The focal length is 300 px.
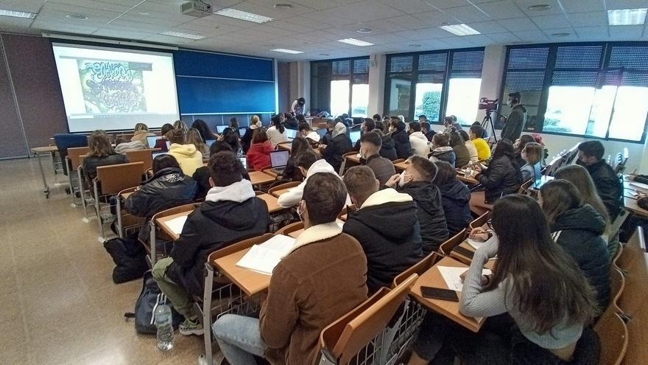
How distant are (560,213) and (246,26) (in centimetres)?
624

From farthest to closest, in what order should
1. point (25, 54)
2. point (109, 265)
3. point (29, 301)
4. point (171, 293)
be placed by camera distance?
point (25, 54), point (109, 265), point (29, 301), point (171, 293)

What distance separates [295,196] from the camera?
8.09 feet

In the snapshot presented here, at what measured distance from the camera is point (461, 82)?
27.9 ft

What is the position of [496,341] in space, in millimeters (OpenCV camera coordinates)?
(844, 777, 1482)

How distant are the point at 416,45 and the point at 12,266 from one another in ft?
27.8

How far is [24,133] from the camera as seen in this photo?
7.44 meters

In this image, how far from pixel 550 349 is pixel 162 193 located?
9.07ft

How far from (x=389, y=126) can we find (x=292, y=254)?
5.96 metres

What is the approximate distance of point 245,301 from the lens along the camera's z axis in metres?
2.03

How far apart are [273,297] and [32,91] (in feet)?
31.7

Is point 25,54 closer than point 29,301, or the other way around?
point 29,301

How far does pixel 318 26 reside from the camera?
5918 millimetres

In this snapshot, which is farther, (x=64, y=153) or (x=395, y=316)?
(x=64, y=153)

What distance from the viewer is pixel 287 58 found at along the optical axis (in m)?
11.6

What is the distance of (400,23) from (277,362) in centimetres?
580

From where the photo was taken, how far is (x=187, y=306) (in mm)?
2100

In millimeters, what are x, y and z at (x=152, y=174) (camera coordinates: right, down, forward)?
(-1689, -80, 2992)

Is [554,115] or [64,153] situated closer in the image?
[64,153]

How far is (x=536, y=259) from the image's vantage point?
1.23m

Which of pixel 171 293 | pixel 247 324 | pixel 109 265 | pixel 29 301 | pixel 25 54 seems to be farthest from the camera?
pixel 25 54

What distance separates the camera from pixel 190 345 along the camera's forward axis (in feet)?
6.73

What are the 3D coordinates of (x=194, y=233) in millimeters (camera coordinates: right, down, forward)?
(-739, 290, 1733)
